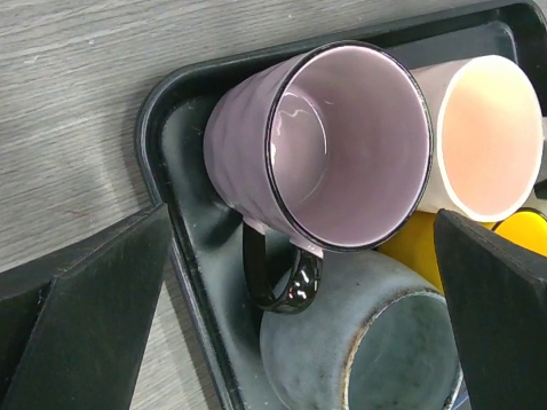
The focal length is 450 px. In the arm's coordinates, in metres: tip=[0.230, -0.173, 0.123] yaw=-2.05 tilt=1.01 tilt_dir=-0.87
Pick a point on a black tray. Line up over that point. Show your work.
Black tray: pixel (507, 26)
Going straight down, the gripper lands at: (268, 209)
Error right in the image ≈ 0.262 m
Error up in the image ≈ 0.138 m
Image right, in the arm's axes = (cos(yaw), sin(yaw)) = (cos(-2.05), sin(-2.05)) = (-0.461, -0.887)
Image up, in the arm's axes = (-sin(yaw), cos(yaw)) = (0.887, -0.461)
Move = error right * image right + error up * image up = 0.262 * (-0.461, -0.887) + 0.138 * (0.887, -0.461) = (0.002, -0.296) m
New position = tip + move = (0.230, -0.173) + (0.002, -0.296) = (0.232, -0.469) m
Length of the move = sqrt(0.002^2 + (-0.296)^2) = 0.296 m
Lined up before moving (within 0.02 m)? 0.296 >= 0.02, so no
